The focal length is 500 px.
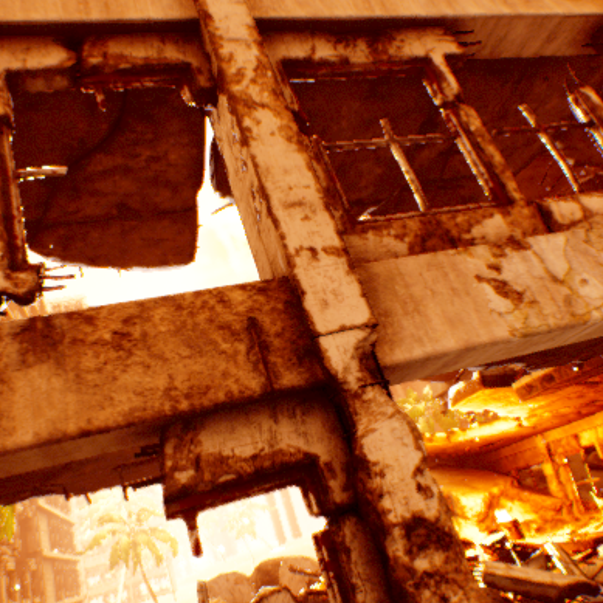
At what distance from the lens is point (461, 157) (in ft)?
23.6

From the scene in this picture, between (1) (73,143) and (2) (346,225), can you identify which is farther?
(1) (73,143)

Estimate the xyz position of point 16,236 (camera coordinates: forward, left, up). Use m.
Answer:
(2.82, 1.69, 0.38)

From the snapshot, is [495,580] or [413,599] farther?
[495,580]

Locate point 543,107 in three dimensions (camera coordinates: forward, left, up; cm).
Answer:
(676, -303, 243)

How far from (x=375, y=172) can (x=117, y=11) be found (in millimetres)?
3692

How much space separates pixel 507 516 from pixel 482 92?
484 inches

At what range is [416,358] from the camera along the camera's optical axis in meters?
2.89

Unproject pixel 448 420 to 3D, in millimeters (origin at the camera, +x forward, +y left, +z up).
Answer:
(38424, -11038, -9217)

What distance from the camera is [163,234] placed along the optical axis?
648cm

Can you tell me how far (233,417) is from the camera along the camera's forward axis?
2556mm

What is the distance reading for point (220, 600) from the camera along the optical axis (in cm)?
1374

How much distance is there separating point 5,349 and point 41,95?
115 inches

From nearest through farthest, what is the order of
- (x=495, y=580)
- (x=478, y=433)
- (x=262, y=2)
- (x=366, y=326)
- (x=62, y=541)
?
(x=366, y=326), (x=262, y=2), (x=495, y=580), (x=478, y=433), (x=62, y=541)

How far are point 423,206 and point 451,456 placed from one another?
1486 cm

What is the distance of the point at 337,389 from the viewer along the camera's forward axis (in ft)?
8.72

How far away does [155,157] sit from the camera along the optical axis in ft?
17.5

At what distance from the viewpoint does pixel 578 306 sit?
3.39 metres

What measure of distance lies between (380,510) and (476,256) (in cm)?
182

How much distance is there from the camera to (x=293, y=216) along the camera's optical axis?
10.1ft

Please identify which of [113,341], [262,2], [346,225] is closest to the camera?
[113,341]

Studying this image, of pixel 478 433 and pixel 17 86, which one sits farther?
pixel 478 433

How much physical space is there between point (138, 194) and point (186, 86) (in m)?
2.23
